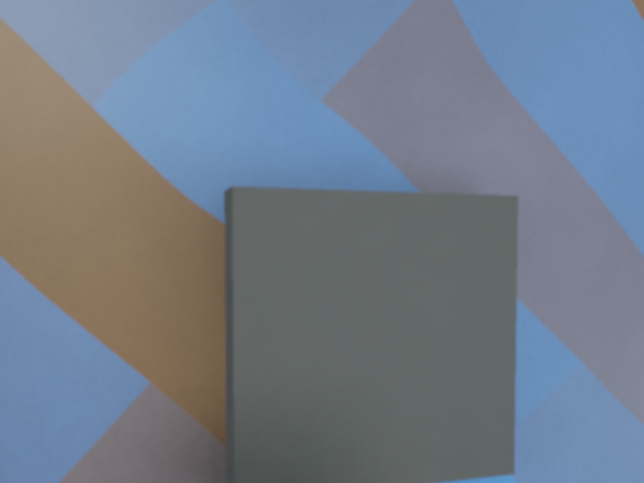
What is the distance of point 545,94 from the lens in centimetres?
13.6

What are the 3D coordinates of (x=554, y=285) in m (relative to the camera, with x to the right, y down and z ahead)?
(0.046, 0.009, 0.136)

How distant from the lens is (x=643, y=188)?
142 millimetres

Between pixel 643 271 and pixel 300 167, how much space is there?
2.94 inches

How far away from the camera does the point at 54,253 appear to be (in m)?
0.113

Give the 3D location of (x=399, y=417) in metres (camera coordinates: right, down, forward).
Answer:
(0.013, 0.030, 0.117)

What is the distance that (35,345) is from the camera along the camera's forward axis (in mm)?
112

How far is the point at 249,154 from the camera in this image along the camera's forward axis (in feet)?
0.398

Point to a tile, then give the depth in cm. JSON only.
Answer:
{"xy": [367, 340], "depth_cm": 11.6}

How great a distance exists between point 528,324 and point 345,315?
42 mm

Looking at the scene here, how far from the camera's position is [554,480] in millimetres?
136

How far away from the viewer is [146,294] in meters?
0.117

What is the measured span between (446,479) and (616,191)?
0.067m

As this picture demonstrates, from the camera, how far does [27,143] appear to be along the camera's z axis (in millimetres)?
113
